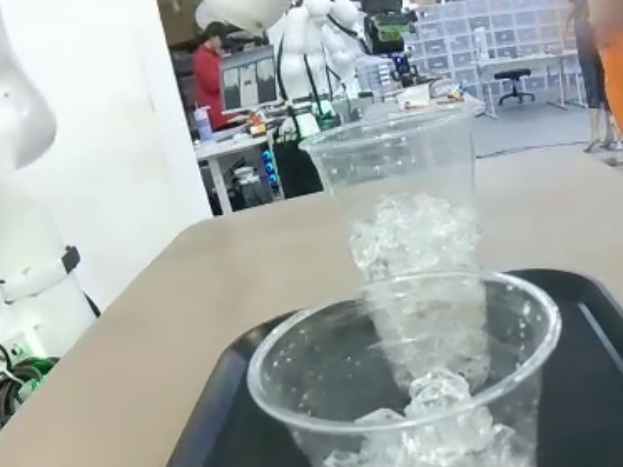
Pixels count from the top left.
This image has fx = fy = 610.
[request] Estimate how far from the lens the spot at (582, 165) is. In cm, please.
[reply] Estimated at 64.2 centimetres.
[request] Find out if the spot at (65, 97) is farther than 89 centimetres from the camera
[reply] Yes
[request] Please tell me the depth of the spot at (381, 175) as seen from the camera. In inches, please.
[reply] It's about 10.6 inches away.
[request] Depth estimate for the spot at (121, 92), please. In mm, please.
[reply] The spot at (121, 92) sits about 1754 millimetres away.
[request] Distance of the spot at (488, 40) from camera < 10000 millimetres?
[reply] Yes
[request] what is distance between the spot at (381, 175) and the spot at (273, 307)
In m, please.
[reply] approx 0.244 metres
